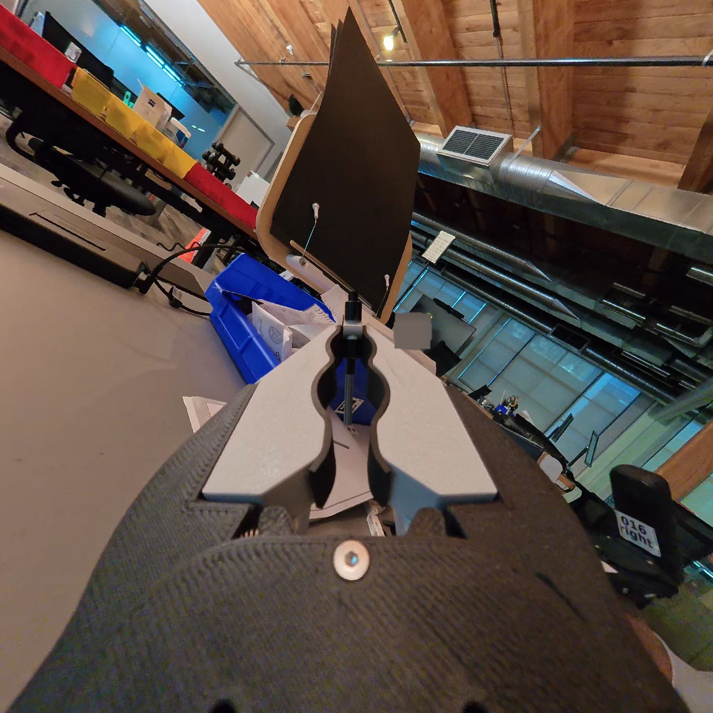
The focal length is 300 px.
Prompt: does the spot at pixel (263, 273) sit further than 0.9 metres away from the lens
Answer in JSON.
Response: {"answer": false}

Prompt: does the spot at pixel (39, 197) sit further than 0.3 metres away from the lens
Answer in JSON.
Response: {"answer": true}

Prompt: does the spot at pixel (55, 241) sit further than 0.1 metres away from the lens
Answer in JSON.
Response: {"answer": true}

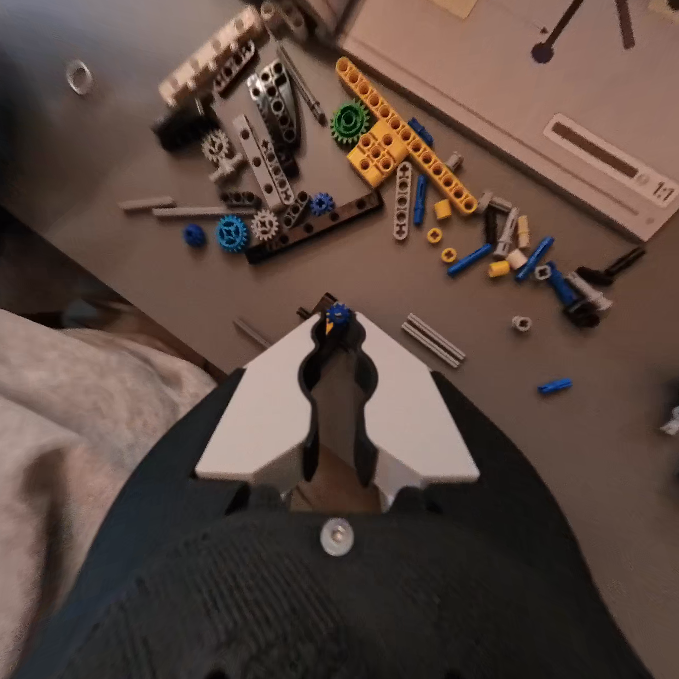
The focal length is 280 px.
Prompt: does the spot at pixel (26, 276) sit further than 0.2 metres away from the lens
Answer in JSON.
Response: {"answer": true}

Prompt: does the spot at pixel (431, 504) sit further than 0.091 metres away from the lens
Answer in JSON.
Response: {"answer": false}

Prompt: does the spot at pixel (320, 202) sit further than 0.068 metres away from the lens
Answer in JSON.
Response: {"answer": true}

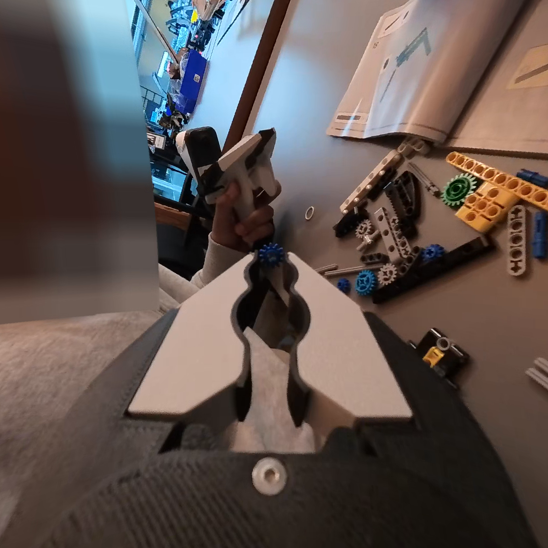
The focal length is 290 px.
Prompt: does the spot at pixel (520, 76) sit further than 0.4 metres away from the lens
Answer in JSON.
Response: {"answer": false}

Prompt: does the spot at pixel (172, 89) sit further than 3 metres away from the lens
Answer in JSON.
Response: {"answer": false}

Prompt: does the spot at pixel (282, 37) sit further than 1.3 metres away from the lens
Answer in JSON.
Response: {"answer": false}

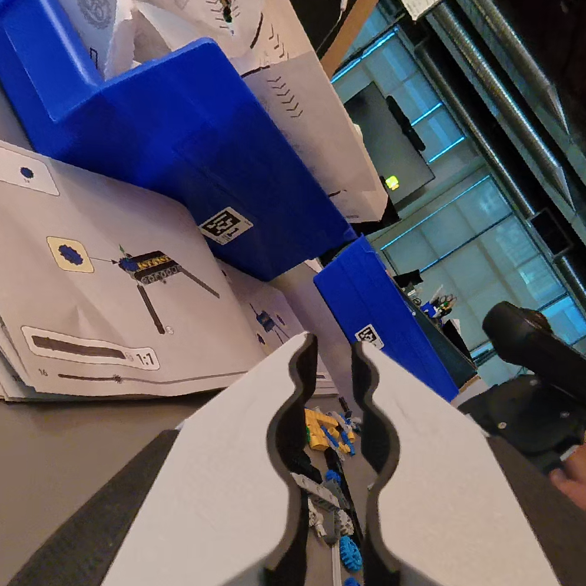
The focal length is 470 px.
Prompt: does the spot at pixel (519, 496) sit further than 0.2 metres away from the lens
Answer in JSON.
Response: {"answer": false}

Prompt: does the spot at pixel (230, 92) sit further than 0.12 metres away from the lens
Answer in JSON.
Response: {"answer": true}

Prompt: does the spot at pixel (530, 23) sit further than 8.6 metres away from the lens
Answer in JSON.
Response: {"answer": false}

